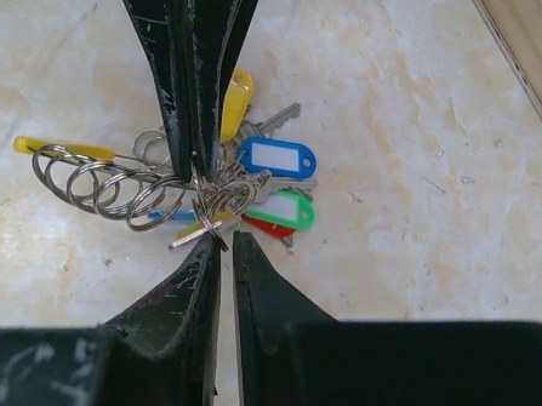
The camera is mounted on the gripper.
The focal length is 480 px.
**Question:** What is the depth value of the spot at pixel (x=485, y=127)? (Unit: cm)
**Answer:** Close to 32.9 cm.

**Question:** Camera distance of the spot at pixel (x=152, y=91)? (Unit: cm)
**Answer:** I'd estimate 27.3 cm.

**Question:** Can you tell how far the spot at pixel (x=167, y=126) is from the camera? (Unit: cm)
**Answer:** About 13.5 cm from the camera.

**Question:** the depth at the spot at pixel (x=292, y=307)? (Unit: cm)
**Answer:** 8.9 cm, roughly.

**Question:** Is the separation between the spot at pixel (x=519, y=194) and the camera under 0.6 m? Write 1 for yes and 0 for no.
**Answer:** 1

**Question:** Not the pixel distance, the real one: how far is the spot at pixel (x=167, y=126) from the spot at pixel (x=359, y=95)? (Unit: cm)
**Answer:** I'd say 19.9 cm.

